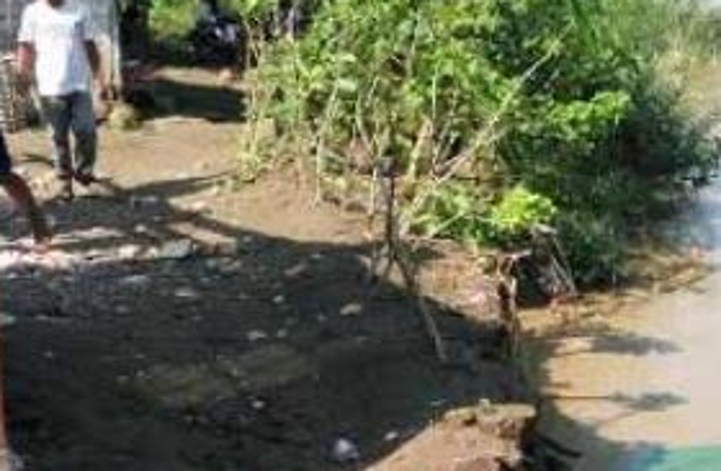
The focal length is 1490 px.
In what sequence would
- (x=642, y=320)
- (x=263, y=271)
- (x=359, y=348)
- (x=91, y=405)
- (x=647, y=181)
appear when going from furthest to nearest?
(x=647, y=181), (x=642, y=320), (x=263, y=271), (x=359, y=348), (x=91, y=405)

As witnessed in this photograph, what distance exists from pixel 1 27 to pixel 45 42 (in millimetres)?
5431

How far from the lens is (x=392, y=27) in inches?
402

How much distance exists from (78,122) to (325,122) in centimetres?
169

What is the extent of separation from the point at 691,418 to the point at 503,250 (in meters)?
1.74

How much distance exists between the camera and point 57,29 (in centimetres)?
979

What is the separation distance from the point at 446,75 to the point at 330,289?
9.48ft

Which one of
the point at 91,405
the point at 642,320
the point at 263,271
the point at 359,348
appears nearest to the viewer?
the point at 91,405

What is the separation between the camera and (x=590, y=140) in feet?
40.6

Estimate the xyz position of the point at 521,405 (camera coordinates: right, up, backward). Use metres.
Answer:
(0.62, -0.66, -5.77)

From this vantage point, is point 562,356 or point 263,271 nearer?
point 263,271

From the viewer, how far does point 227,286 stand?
7360mm

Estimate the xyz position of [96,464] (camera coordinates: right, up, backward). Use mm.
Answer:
(-860, -745, -4785)

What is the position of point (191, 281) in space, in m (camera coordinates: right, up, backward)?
(-0.84, -0.23, -7.42)

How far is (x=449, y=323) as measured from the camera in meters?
6.98

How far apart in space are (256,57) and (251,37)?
0.76 meters

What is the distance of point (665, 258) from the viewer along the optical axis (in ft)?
43.8

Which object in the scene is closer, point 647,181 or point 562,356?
point 562,356

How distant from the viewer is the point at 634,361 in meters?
10.3

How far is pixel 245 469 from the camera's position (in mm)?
5077

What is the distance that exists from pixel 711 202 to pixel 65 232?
9.66 metres

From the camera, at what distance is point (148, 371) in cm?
580

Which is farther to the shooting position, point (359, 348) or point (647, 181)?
point (647, 181)
